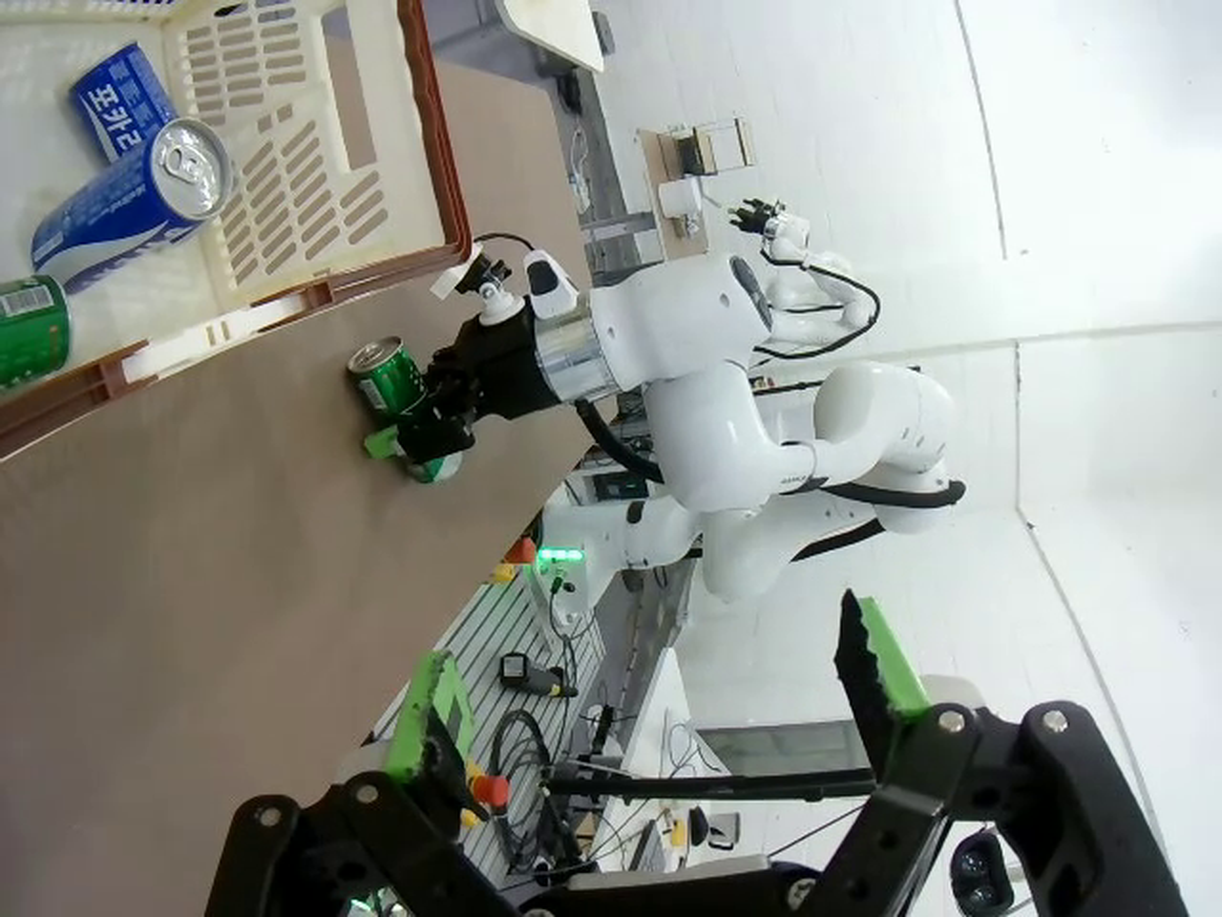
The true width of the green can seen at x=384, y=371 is 5.1 cm.
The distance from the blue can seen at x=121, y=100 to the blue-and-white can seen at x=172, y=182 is 12.6 cm.
